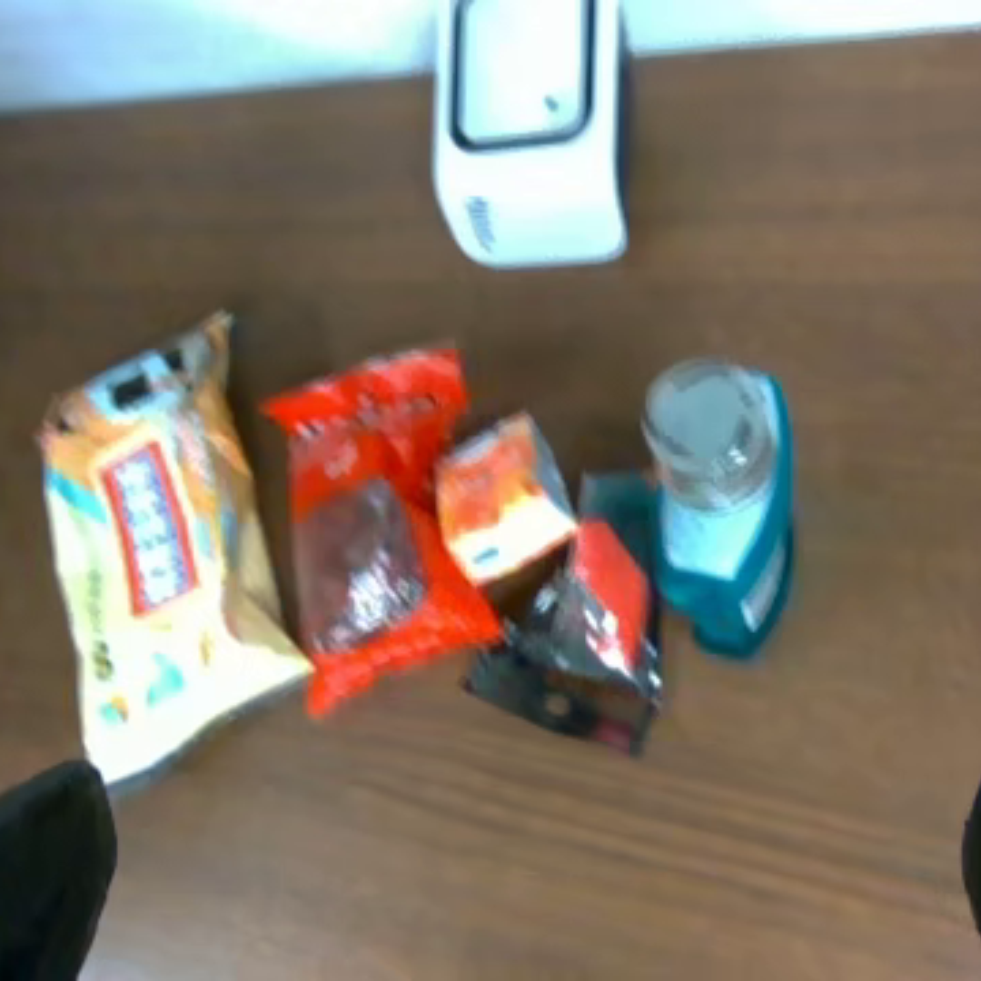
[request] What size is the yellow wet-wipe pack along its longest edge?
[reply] ~0.191 m
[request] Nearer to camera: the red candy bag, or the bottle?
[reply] The bottle
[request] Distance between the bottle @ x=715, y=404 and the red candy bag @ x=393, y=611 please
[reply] ~0.201 m
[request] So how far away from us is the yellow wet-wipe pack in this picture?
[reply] ~0.420 m
